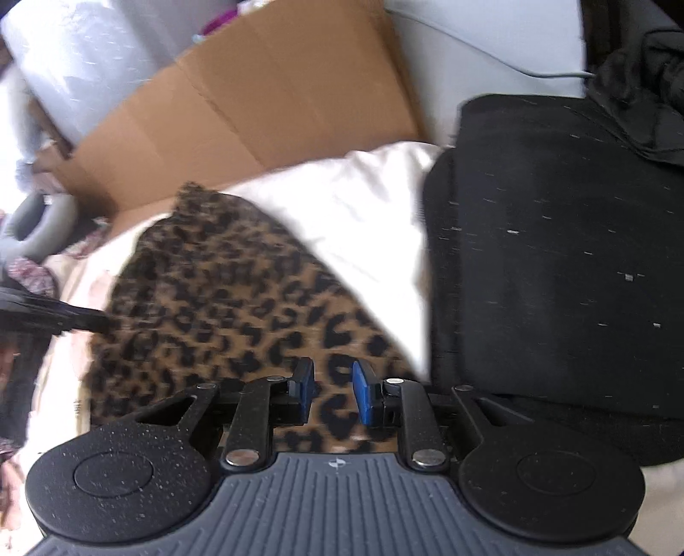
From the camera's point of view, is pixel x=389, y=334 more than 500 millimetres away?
no
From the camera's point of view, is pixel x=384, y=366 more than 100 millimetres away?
yes
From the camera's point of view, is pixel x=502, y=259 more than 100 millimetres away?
yes
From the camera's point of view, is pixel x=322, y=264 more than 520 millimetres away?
no
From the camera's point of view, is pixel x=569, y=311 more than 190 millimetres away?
no
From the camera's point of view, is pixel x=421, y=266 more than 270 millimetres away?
no
